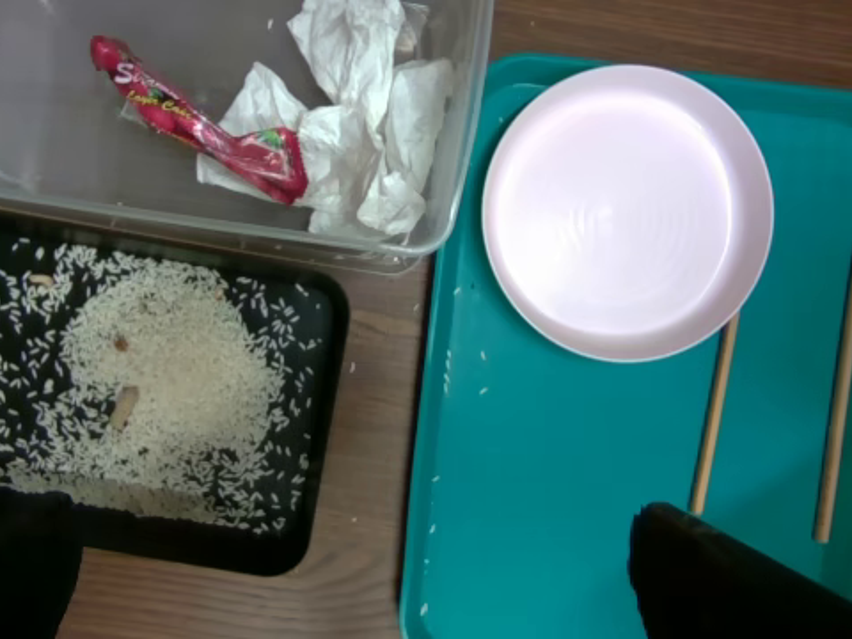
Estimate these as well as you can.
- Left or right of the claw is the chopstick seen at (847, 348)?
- From what I can see, right.
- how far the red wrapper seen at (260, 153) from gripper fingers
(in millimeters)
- Around 286mm to the red wrapper seen at (260, 153).
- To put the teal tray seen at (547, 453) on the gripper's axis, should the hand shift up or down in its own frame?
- Go down.
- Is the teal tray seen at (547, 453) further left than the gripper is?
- nope
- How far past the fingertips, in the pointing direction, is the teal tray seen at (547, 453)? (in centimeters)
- 23.7cm.
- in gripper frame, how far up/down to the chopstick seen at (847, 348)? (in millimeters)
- Go 114mm down.
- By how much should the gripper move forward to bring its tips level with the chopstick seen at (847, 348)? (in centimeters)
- Something like 26.9cm.
